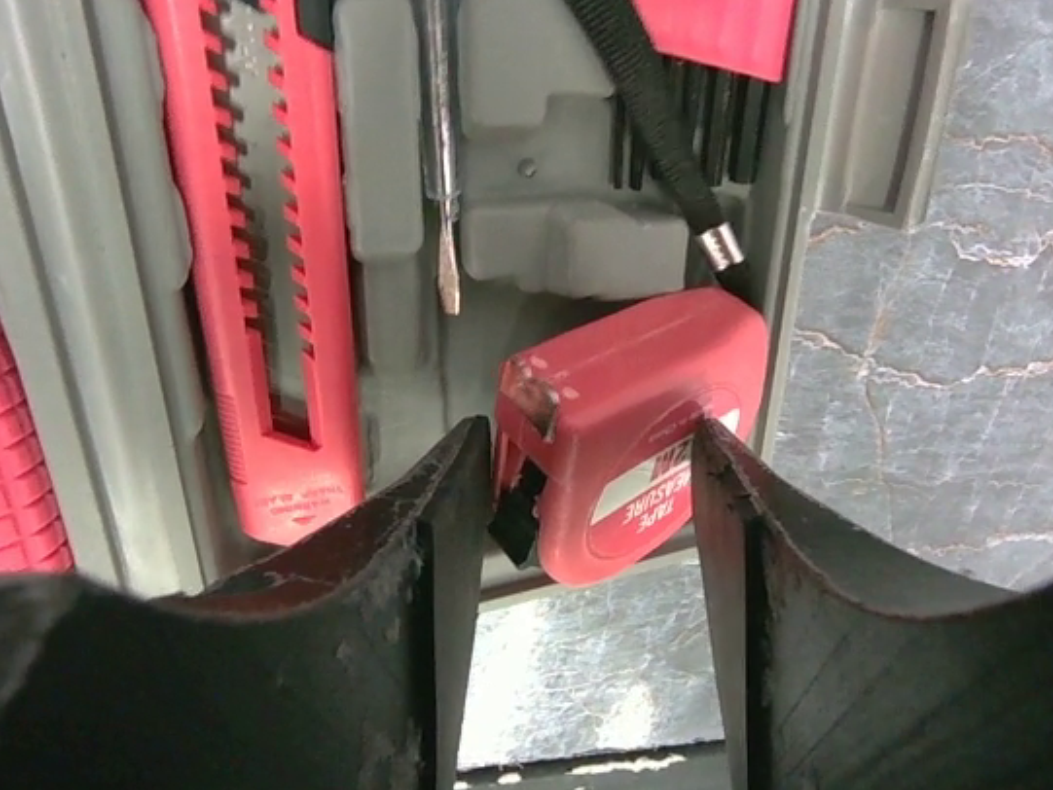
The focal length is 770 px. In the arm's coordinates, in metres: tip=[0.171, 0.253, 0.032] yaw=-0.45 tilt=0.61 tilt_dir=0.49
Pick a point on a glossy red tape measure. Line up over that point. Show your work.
Glossy red tape measure: at (633, 417)
Where the gripper would land: (589, 439)
Gap right in the picture ≈ 0.002 m
Gap up in the picture ≈ 0.012 m
Picture right, in the arm's axes = (cos(yaw), sin(yaw)) = (cos(-0.45), sin(-0.45)) = (0.900, -0.435)
Picture up, in the arm's axes = (-sin(yaw), cos(yaw)) = (0.435, 0.900)
Move = gap right · picture right + gap up · picture up = 0.002 · (0.900, -0.435) + 0.012 · (0.435, 0.900) = (0.007, 0.010) m
Goal = tip + move = (0.171, 0.253) + (0.007, 0.010) = (0.178, 0.263) m
Length of the move = √(0.007² + 0.010²) = 0.012 m
Already lined up (within 0.02 m)? 0.012 < 0.02, so yes
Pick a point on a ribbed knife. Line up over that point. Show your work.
Ribbed knife: at (234, 172)
Where the gripper would land: (589, 439)
Gap right in the picture ≈ -0.053 m
Gap up in the picture ≈ 0.055 m
Picture right, in the arm's axes = (cos(yaw), sin(yaw)) = (cos(-0.45), sin(-0.45)) = (0.900, -0.435)
Picture up, in the arm's axes = (-sin(yaw), cos(yaw)) = (0.435, 0.900)
Move = gap right · picture right + gap up · picture up = -0.053 · (0.900, -0.435) + 0.055 · (0.435, 0.900) = (-0.024, 0.073) m
Goal = tip + move = (0.171, 0.253) + (-0.024, 0.073) = (0.147, 0.326) m
Length of the move = √((-0.024)² + 0.073²) = 0.077 m
Already lined up (within 0.02 m)? 0.077 ≥ 0.02, so no
